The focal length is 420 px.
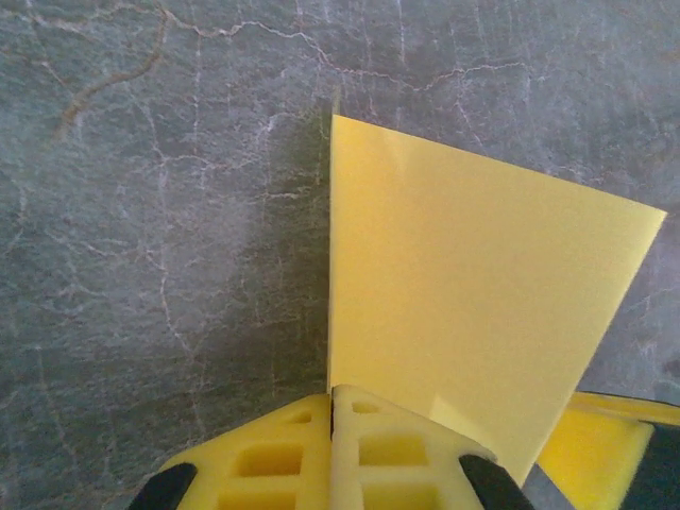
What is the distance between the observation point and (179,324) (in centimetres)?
9.8

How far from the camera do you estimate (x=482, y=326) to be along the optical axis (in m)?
0.14

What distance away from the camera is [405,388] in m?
0.13

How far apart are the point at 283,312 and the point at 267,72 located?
6.5 cm

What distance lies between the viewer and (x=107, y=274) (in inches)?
3.53

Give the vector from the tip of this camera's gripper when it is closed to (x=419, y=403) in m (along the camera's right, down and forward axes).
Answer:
(0.026, 0.012, 0.039)

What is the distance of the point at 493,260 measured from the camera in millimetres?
141

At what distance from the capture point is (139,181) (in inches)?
3.68

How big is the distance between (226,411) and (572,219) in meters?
0.13

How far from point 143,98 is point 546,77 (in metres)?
0.18

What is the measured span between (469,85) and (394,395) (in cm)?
12.0

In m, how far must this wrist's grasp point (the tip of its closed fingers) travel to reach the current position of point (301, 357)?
0.03

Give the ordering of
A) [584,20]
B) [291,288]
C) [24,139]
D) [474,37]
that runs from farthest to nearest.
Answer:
[584,20] > [474,37] > [291,288] > [24,139]

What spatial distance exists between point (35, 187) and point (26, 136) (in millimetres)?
10

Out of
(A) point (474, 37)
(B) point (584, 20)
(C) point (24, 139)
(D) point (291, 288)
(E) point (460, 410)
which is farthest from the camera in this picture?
(B) point (584, 20)

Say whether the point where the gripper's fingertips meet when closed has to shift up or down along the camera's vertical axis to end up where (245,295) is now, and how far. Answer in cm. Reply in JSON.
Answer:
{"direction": "up", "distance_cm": 2.4}

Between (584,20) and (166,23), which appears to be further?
(584,20)

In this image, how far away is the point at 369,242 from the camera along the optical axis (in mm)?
127

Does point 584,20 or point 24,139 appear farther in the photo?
point 584,20

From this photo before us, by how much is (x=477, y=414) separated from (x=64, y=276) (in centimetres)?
12.7

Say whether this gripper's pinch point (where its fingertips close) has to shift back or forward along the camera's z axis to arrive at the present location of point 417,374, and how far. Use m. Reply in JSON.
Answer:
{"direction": "forward", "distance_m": 0.038}

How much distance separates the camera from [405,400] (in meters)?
0.13

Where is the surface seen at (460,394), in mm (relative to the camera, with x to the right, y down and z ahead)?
(41, 46, 137)

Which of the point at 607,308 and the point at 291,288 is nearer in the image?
the point at 291,288

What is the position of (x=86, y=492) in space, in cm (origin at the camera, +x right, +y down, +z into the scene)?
(-5.2, 5.0, 8.7)

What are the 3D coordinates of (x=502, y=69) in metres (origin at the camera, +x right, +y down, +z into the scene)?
(0.071, -0.079, 0.176)

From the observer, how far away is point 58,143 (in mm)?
85
